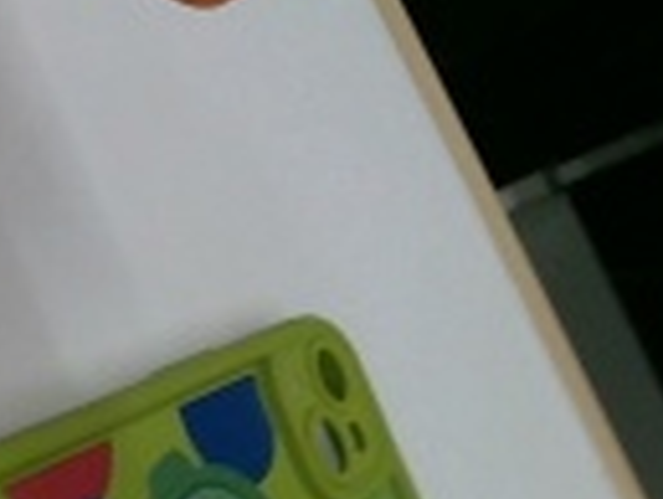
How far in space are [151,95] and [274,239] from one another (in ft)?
0.159

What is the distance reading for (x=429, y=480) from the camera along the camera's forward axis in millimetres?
294

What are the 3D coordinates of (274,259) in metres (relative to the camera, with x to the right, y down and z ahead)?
(-0.015, 0.002, 0.276)

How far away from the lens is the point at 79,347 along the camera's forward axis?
0.200 m

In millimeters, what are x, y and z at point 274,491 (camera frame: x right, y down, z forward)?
(-12, 46, 217)

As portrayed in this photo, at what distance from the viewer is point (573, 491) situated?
371mm

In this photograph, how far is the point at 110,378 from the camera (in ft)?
0.671

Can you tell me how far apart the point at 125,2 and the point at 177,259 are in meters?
0.069

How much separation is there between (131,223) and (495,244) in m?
0.204

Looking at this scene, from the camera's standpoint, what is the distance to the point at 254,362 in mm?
229

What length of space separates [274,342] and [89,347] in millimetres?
48

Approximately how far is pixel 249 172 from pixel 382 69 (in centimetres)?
12.1

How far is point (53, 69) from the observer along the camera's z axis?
229mm

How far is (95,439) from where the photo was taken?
0.585 ft

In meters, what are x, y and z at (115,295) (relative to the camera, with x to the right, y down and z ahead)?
(-0.042, 0.009, 0.216)

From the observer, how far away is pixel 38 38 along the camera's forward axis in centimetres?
22.9

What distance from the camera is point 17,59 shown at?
220mm
